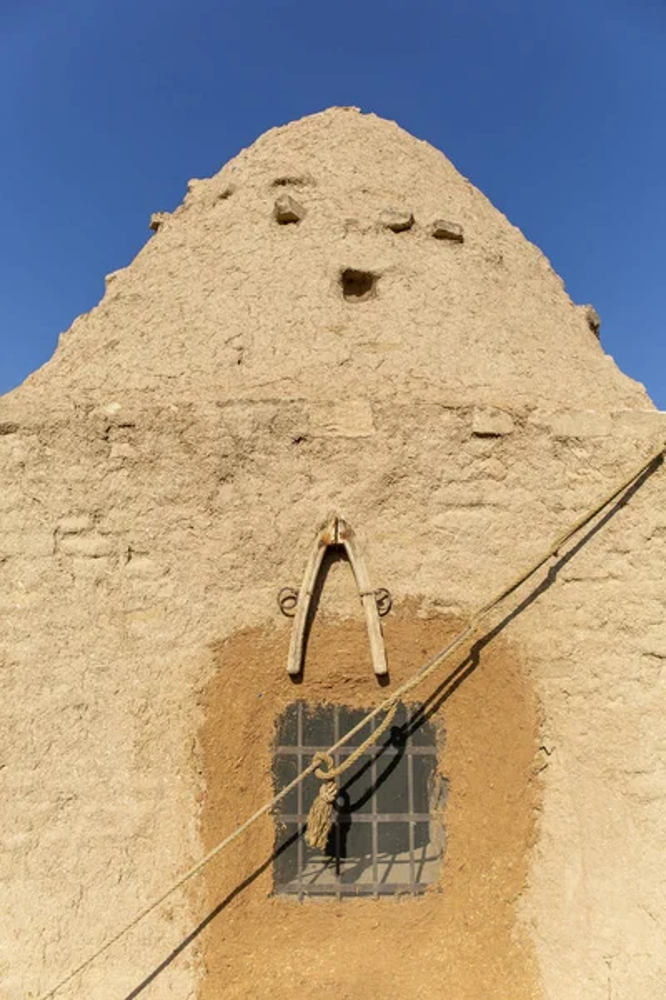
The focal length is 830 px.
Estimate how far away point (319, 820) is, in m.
3.271
